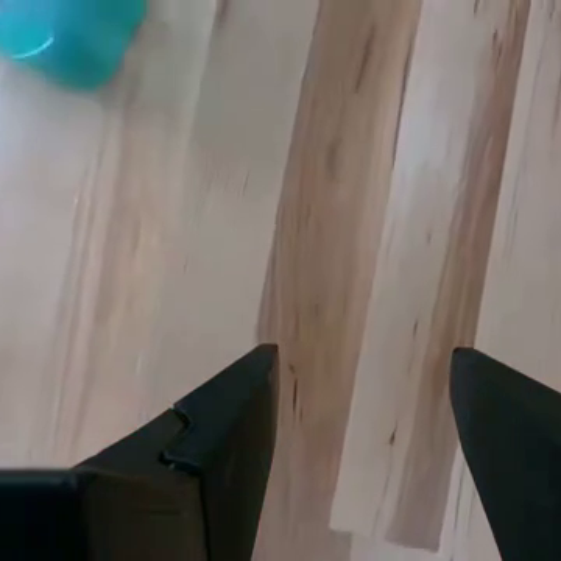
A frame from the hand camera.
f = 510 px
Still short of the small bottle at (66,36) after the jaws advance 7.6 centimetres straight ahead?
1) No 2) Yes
2
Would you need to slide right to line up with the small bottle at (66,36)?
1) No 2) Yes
1
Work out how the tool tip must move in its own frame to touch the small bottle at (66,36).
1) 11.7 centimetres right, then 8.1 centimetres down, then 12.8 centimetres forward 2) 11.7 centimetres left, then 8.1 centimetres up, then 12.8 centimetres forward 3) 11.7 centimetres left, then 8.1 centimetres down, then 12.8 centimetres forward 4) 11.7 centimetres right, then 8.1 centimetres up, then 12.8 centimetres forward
2
